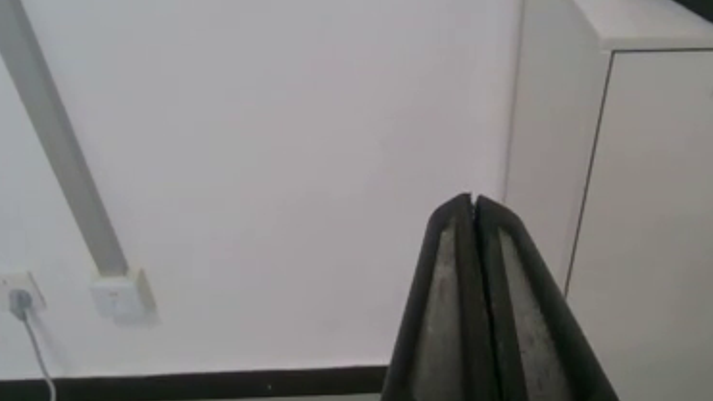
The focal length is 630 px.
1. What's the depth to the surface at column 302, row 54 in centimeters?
Maybe 78.9 cm.
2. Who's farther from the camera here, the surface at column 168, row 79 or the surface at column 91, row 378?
I'd go with the surface at column 91, row 378.
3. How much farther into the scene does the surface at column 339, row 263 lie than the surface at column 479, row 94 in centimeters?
17.1 cm farther.
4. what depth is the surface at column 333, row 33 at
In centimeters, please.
Close to 77.3 cm.
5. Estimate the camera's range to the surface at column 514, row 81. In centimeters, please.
79.0 cm from the camera.
